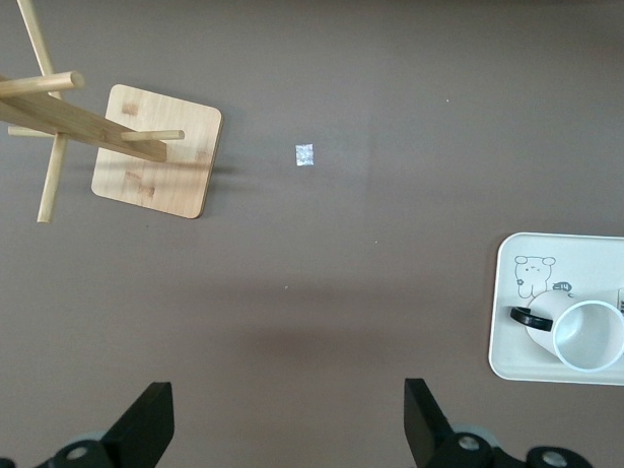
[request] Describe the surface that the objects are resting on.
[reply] A plain grey-brown surface.
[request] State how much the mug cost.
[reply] Can't tell from the photo.
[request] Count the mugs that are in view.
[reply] There is one mug in view.
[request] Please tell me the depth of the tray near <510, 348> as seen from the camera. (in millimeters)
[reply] 572 mm
